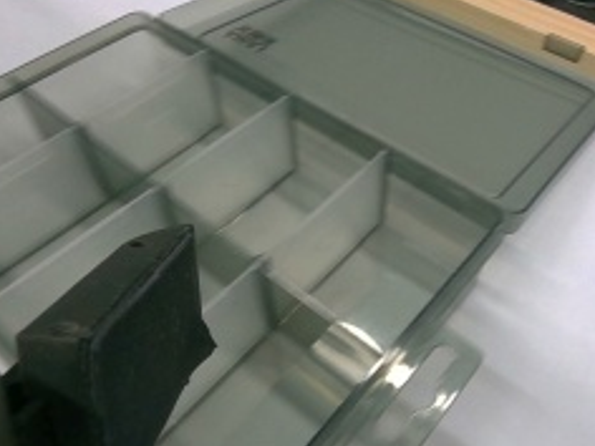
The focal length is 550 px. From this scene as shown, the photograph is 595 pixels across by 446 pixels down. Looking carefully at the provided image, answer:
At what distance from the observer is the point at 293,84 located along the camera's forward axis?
285mm

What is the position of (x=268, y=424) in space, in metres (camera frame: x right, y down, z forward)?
(-0.009, 0.065, 0.178)

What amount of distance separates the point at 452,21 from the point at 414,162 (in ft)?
0.520

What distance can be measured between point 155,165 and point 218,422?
12.1 centimetres

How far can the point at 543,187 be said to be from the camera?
228 mm

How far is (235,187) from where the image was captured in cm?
22.2

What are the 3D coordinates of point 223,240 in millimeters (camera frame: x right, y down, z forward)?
(-23, 6, 178)

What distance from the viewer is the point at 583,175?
23.5 cm

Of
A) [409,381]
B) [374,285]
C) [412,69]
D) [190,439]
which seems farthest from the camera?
[412,69]

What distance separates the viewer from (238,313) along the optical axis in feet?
0.567

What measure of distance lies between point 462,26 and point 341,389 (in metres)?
0.221

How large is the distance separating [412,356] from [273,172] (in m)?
0.112

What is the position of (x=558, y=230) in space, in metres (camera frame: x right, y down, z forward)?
(0.109, 0.003, 0.217)

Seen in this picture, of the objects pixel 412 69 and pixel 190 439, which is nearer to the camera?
pixel 190 439

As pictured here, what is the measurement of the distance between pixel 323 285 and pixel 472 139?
0.341 feet

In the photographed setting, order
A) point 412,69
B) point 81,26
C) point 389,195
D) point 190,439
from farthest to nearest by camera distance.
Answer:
point 81,26 → point 412,69 → point 389,195 → point 190,439

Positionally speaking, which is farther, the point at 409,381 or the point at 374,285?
the point at 374,285

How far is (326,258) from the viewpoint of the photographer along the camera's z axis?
202mm

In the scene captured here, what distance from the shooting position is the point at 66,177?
22.2 centimetres

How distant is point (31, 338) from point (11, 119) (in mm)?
209

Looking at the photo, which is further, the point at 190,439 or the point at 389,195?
the point at 389,195

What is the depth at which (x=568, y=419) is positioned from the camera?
0.170 meters

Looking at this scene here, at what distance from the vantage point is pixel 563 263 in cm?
20.7
